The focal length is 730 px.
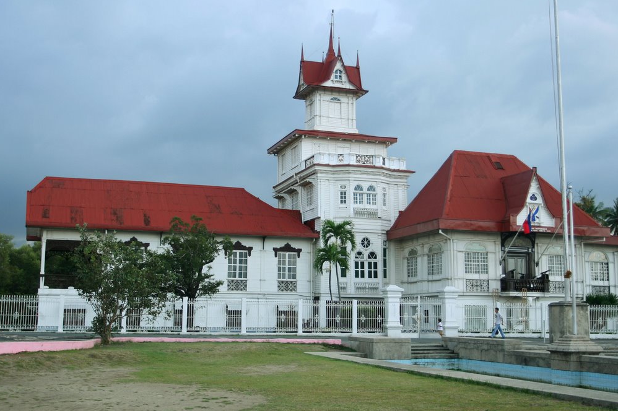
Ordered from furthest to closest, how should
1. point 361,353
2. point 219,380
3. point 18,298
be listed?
point 18,298 > point 361,353 > point 219,380

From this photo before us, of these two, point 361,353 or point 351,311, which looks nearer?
point 361,353

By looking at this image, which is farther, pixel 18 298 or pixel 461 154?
pixel 461 154

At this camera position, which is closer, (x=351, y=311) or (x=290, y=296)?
(x=351, y=311)

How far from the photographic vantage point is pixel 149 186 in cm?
3975

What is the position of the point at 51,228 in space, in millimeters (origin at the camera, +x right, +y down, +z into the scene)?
(-12371, 1116, 35134)

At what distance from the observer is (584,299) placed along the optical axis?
120 feet

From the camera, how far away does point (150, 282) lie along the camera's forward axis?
23107 millimetres

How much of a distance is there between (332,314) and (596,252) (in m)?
17.0

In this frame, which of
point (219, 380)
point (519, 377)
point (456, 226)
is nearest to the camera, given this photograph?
point (219, 380)

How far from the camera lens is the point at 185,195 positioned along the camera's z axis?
3977cm

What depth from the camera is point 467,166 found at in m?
39.4

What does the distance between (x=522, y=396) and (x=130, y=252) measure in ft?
45.4

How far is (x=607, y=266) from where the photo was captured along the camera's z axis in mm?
39284

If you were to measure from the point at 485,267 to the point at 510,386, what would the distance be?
2282 centimetres

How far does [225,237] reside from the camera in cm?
3168

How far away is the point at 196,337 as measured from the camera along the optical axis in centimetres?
2562

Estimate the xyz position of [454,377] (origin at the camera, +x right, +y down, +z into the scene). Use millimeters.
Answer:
(3018, 3585, 15156)

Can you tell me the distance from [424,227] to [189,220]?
465 inches

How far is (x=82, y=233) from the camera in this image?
76.0 ft

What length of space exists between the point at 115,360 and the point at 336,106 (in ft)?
91.6

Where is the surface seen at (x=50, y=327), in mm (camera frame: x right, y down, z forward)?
(-10372, 4906, 29308)

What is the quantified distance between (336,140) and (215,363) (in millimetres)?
24871
